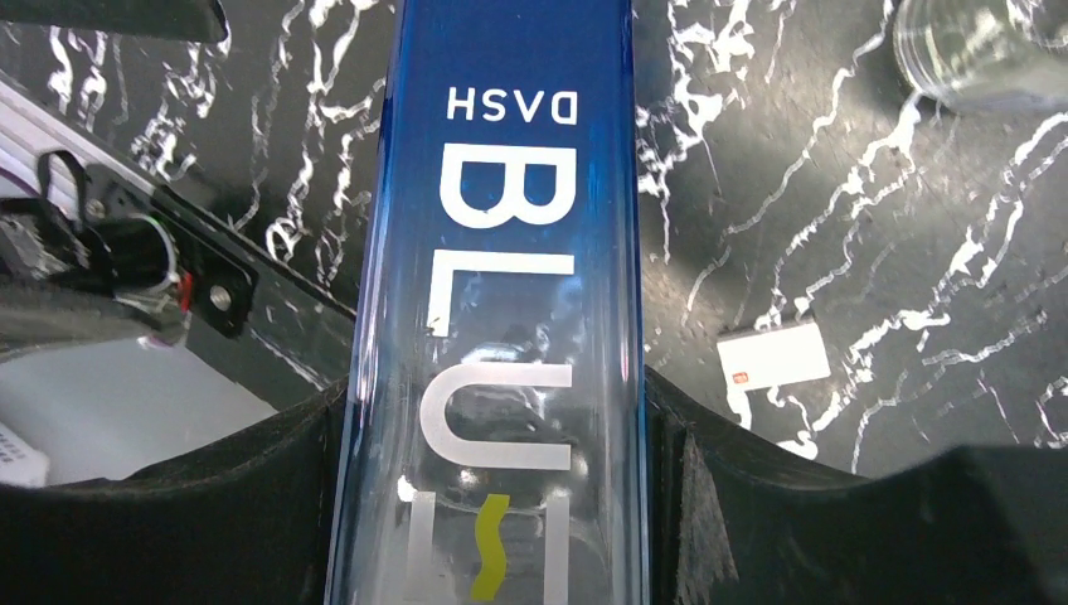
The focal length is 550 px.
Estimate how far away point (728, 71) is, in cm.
29.3
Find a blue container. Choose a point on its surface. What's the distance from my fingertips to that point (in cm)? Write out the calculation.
Where the fingertips would meet: pixel (506, 373), depth ≈ 14.9 cm
Blue container: pixel (491, 513), depth ≈ 9.9 cm
Forward = object depth − fingertip depth = 9.9 − 14.9 = -5.0 cm
Right of the fingertips ≈ 0.0 cm
Down from the fingertips ≈ 2.0 cm
Distance = √(forward² + right² + down²) = √((-5.0)² + 0.0² + 2.0²) = 5.4 cm
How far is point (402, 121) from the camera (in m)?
0.12
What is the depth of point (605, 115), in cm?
12.4
